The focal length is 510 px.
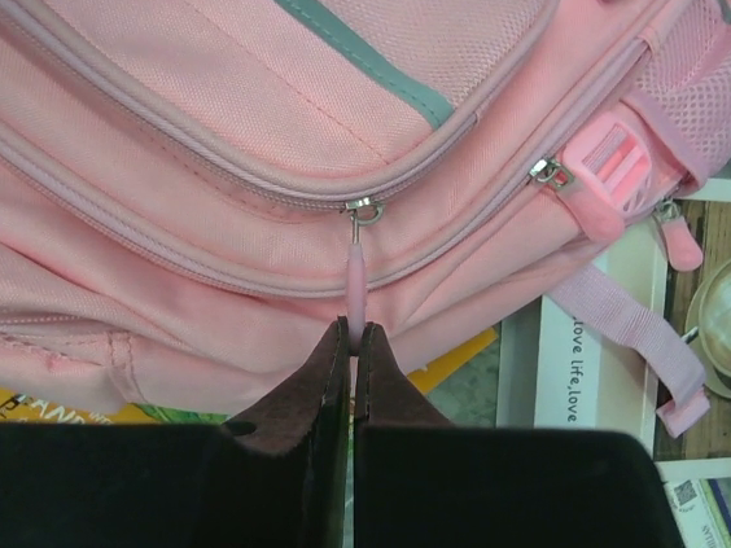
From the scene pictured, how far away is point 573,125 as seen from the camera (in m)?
0.16

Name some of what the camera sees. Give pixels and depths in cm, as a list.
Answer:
- student bag [145,40]: 12.5 cm

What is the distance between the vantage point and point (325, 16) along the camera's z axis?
0.13 m

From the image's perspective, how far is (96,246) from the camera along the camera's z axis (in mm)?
147

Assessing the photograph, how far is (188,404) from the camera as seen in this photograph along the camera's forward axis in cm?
18.1

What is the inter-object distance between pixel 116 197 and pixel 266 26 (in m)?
0.06

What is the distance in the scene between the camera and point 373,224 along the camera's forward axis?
0.15m

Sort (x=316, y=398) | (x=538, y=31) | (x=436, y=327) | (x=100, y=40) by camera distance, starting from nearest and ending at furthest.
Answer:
(x=316, y=398) < (x=100, y=40) < (x=538, y=31) < (x=436, y=327)

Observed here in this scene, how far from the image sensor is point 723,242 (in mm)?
251

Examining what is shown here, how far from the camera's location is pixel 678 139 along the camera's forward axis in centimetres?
17.9

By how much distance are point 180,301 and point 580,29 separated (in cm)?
14.7

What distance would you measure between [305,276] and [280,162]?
3.4cm

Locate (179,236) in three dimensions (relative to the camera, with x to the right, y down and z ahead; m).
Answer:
(-0.052, -0.011, 0.144)

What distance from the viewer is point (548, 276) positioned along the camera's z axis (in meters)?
0.19

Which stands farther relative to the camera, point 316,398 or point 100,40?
point 100,40

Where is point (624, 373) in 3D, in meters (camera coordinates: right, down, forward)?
(0.127, 0.049, 0.246)

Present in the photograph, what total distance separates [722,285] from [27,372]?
30.7 centimetres
